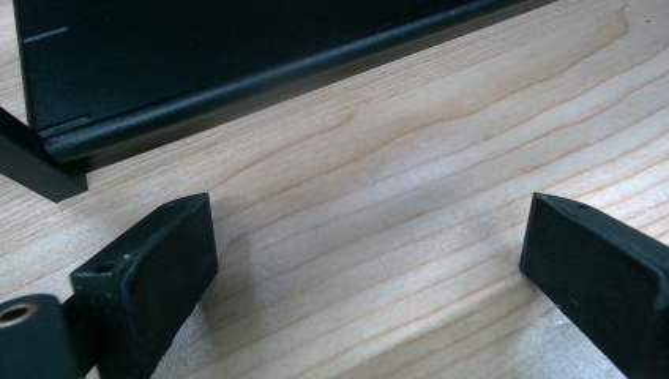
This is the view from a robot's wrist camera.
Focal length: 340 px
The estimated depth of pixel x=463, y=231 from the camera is 4.7 inches.
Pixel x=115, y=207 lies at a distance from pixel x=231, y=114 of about 2.2 inches.
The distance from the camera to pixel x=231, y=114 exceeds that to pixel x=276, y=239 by 0.8 inches.
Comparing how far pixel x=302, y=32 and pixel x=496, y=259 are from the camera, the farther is pixel x=302, y=32.
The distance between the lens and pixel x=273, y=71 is 5.1 inches.
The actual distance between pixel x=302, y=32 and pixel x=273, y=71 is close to 0.9 inches.
